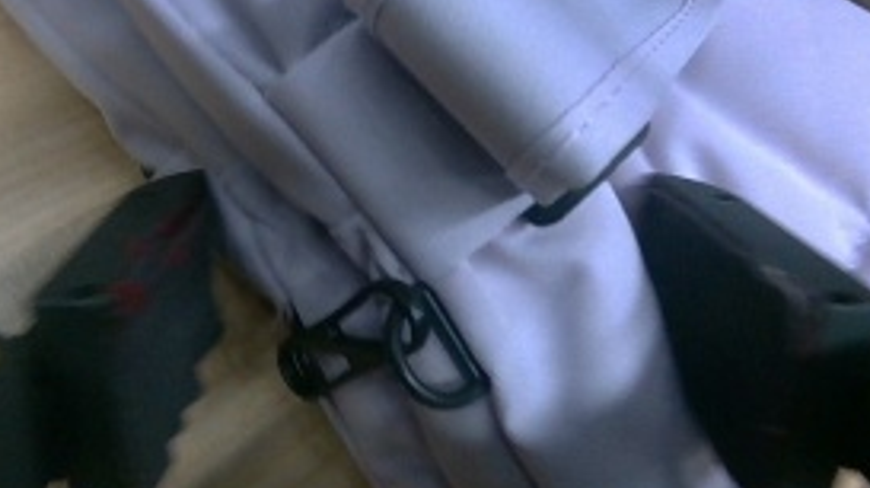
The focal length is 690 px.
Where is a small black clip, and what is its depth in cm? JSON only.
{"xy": [323, 355], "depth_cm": 8.6}
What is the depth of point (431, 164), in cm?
7.9
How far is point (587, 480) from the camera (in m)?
0.08
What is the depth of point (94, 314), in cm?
6.4
